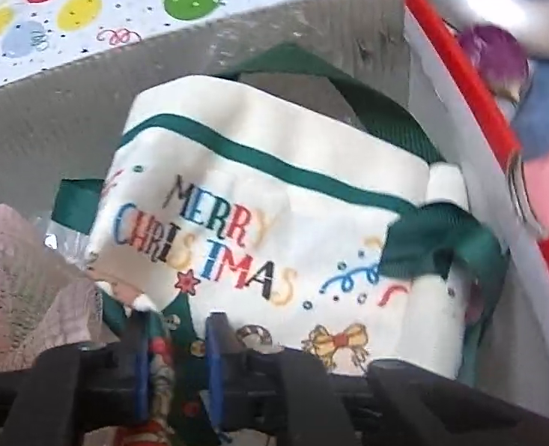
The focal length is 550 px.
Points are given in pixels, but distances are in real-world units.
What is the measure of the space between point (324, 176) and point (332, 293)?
40 millimetres

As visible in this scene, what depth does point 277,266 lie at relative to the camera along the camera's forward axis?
173 millimetres

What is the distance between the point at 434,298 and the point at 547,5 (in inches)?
9.45

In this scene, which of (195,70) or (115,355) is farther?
(195,70)

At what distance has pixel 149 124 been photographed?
0.178 metres

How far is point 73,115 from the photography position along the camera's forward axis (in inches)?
8.55

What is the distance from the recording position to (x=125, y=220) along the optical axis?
165mm

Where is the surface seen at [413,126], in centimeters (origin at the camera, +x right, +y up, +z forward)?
(5.3, 3.6, 20.5)

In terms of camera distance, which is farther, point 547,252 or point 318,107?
point 318,107

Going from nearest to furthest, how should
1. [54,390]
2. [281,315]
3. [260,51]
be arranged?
[54,390], [281,315], [260,51]

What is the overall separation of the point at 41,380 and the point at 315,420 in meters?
0.042

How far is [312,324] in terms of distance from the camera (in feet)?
0.545

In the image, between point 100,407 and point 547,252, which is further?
point 547,252

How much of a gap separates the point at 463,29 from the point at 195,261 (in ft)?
0.821

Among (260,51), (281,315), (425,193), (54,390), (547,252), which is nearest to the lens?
(54,390)

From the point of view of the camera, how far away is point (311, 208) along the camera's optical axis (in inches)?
7.08

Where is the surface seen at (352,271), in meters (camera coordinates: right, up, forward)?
(0.024, -0.015, 0.172)

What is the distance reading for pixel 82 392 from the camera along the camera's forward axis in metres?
0.086

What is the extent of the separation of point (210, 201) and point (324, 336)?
0.181ft

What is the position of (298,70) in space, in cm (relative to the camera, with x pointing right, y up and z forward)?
(1.0, 5.6, 20.3)

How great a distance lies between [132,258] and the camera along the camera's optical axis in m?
0.164

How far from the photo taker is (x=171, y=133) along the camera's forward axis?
0.176m

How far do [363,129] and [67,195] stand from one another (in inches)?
4.57
